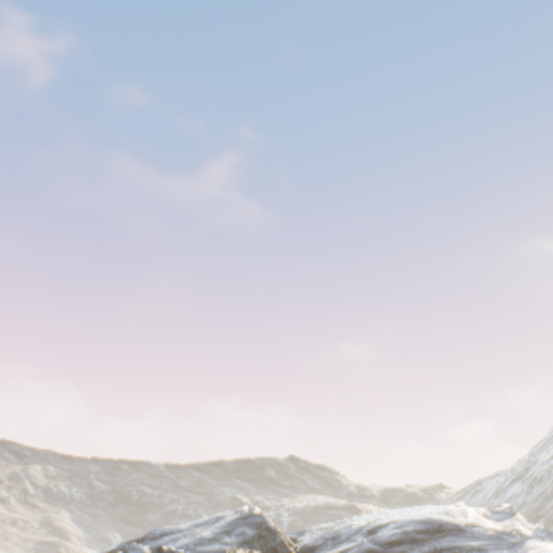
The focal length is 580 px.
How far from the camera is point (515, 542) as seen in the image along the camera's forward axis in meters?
27.3

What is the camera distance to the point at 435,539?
28042 millimetres

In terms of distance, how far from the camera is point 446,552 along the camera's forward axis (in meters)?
26.8

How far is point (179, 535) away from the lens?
29152 mm

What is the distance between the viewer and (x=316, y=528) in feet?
116
